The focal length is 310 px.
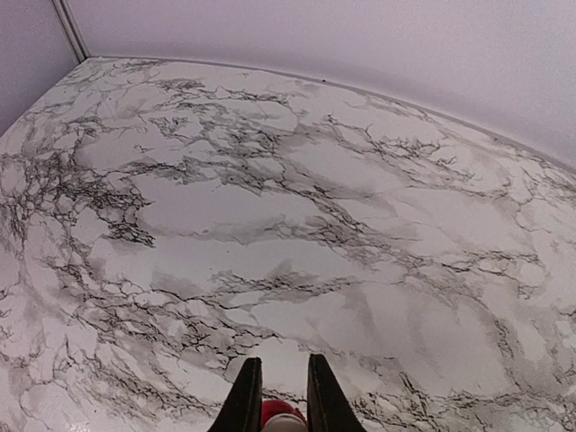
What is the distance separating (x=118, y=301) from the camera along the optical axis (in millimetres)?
260

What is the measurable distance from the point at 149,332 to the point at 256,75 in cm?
39.3

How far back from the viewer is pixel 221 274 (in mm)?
271

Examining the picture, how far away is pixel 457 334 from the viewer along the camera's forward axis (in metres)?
0.222

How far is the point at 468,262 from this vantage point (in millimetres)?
258

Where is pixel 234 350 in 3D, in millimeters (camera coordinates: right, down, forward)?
(-37, 111, 232)

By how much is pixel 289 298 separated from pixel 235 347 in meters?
0.061

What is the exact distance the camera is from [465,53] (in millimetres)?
319

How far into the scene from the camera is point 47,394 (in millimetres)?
204

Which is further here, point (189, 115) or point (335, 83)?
point (335, 83)

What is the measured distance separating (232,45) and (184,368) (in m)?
0.491

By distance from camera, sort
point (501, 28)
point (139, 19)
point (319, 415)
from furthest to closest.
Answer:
point (139, 19)
point (501, 28)
point (319, 415)

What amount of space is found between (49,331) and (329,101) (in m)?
0.442

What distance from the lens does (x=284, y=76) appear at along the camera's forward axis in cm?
44.6

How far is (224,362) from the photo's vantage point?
8.93 inches

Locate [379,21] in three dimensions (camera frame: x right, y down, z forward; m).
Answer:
(0.133, -0.257, 0.346)

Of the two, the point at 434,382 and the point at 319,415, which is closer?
the point at 319,415
